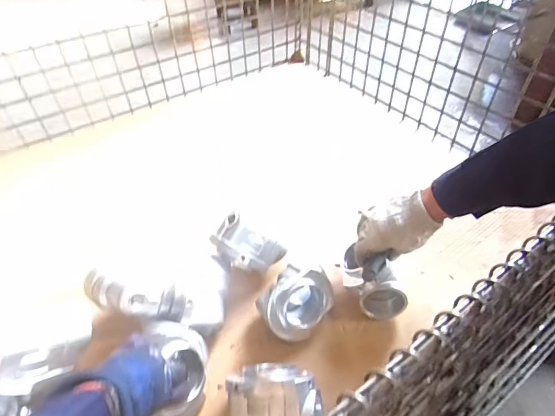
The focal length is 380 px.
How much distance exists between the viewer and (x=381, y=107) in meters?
1.117

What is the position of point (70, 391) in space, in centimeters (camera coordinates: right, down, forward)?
(-18.3, 16.3, 34.9)

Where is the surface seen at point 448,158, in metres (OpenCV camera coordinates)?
(0.443, -0.129, 0.966)

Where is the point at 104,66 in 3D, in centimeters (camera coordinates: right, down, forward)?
(-43.9, -36.2, 99.8)

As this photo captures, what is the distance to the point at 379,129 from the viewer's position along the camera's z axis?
109.5cm

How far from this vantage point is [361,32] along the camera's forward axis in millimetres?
1061

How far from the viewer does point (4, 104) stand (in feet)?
2.993

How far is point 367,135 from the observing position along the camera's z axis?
1101mm

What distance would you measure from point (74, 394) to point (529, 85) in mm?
909

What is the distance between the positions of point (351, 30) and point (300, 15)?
0.798 feet

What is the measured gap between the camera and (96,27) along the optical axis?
3.102ft

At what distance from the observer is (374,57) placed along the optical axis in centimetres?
105.8

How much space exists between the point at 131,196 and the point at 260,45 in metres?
0.629

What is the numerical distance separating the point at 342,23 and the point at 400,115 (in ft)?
1.053

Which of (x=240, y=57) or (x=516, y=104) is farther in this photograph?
(x=240, y=57)

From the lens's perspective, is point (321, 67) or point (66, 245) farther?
point (321, 67)

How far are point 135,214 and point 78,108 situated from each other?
31.5 centimetres

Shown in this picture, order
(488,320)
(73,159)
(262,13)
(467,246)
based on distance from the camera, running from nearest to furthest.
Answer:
(488,320) < (467,246) < (73,159) < (262,13)

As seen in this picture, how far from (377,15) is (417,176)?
17.12 inches

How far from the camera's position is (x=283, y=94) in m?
1.254

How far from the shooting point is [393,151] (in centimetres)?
106.3

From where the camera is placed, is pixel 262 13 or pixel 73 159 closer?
pixel 73 159

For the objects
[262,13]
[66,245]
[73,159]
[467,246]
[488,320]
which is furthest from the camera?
[262,13]
